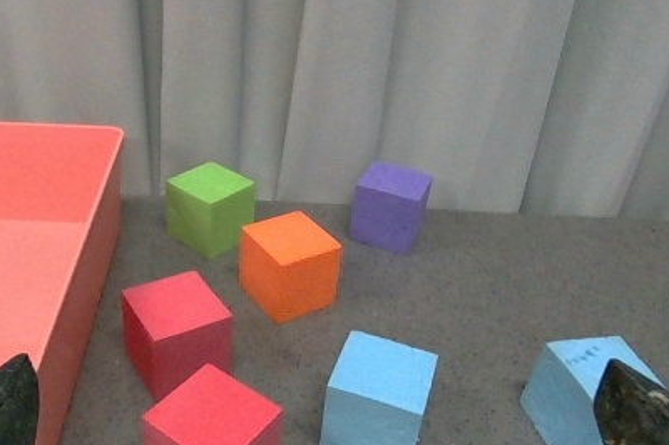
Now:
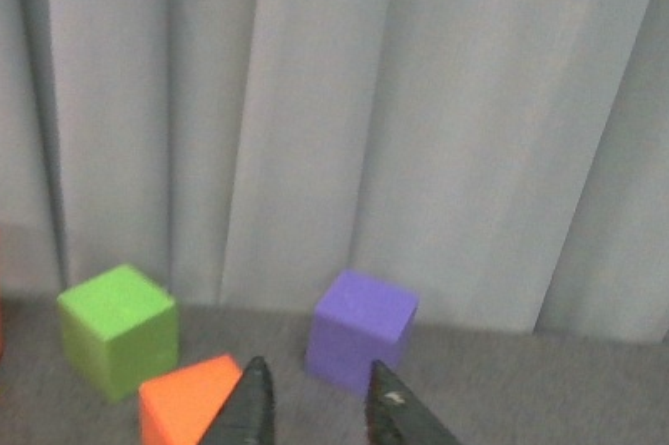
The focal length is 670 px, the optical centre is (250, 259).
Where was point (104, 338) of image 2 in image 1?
[208, 203]
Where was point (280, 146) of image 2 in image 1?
[326, 64]
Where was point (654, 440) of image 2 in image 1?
[611, 273]
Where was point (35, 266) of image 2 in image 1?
[134, 173]
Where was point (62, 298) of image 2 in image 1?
[170, 183]
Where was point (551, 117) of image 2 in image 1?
[525, 36]
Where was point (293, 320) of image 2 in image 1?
[334, 206]
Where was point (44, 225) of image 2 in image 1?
[142, 136]
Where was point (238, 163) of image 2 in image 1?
[294, 79]
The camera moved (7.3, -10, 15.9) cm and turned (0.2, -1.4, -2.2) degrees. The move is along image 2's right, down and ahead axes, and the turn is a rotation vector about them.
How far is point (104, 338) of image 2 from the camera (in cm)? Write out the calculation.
In image 1: (208, 203)
Lens distortion: small
With the camera's turn undone = (208, 203) rotated by (-0.2, 1.4, 2.2) degrees = (227, 204)
Disparity in y = 204 − 338 = -134 px
Pixels from centre = 204 − 259 = -55 px
Depth = (focal length × move down − pixels from centre × move ahead) ÷ disparity = (670 × (-10) − (-55) × 15.9) ÷ (-134) = (-6700 − (-874.5)) ÷ (-134) = -5825.5 ÷ (-134) = 43.5 cm
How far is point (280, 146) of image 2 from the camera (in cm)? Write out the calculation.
In image 1: (326, 64)
Lens distortion: small
With the camera's turn undone = (326, 64) rotated by (-0.2, 1.4, 2.2) degrees = (350, 69)
Disparity in y = 69 − 146 = -77 px
Pixels from centre = 69 − 259 = -190 px
Depth = (focal length × move down − pixels from centre × move ahead) ÷ disparity = (670 × (-10) − (-190) × 15.9) ÷ (-77) = (-6700 − (-3021)) ÷ (-77) = -3679 ÷ (-77) = 47.8 cm
